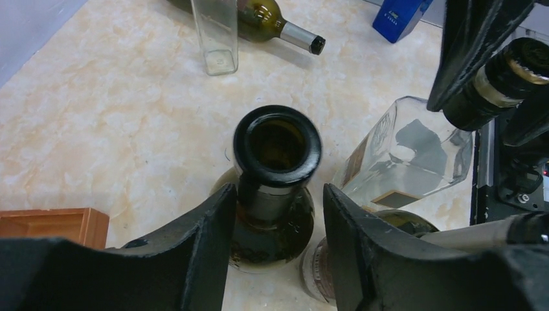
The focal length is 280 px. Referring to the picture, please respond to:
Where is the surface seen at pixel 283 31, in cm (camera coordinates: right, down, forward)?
(0.8, -19.9, 44.7)

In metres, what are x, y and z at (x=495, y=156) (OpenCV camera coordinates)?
(0.347, 0.002, 0.443)

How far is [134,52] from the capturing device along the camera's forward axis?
0.452 metres

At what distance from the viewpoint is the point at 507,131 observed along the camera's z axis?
0.171 m

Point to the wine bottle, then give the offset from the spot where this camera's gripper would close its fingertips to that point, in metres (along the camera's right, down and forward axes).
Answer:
(278, 146), offset (0.000, -0.023, -0.043)

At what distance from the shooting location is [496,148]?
44.8 centimetres

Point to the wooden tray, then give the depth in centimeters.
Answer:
(44, 223), 32.5 centimeters

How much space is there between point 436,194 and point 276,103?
27.8cm

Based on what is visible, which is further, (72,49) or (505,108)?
(72,49)

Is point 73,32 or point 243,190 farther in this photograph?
point 73,32

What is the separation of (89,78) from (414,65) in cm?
54.7

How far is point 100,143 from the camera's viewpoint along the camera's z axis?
1.264ft

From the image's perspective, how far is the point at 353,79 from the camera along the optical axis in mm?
481

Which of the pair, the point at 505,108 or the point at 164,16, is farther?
the point at 164,16

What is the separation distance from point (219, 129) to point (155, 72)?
0.147 metres

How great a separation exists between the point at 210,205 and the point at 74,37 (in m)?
0.507

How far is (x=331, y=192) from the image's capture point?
0.421 feet

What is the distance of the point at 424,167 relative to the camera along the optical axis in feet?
0.674

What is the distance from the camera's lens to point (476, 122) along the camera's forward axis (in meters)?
0.172
